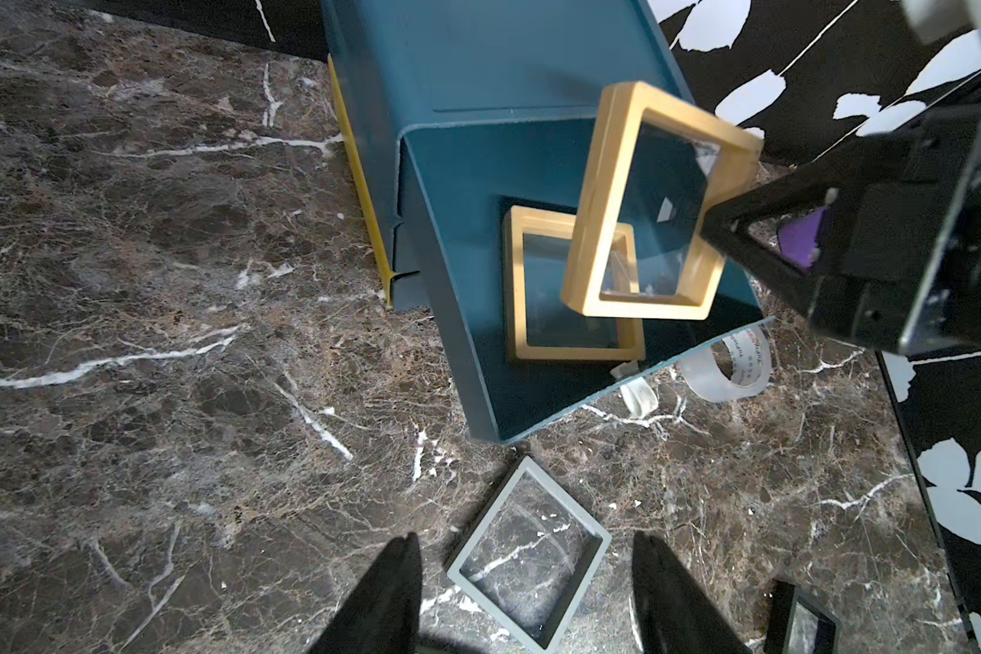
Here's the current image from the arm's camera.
How far ahead of your fingertips is the tape roll seen at (719, 389), counting only the way the gripper faces? Measure in centimeters. No need to be exact. Use a full sentence. -> Moving straight along its axis, the tool tip reaches the level of the tape roll seen at (719, 389) after 30 cm.
Camera view: the tape roll seen at (719, 389) left or right of the gripper? Use a full sentence. -> Measured against the claw, the tape roll seen at (719, 389) lies right.
